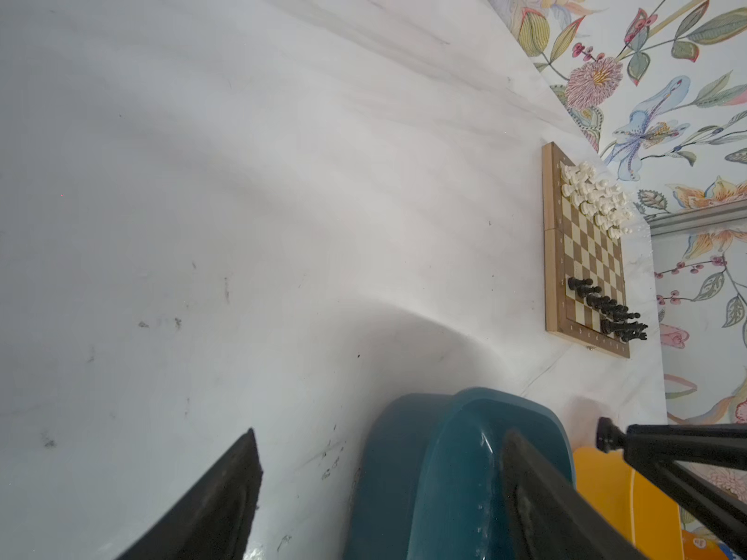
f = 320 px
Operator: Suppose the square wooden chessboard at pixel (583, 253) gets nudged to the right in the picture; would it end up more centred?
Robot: no
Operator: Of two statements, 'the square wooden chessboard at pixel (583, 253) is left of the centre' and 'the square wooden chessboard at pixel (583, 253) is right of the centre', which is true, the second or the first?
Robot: the second
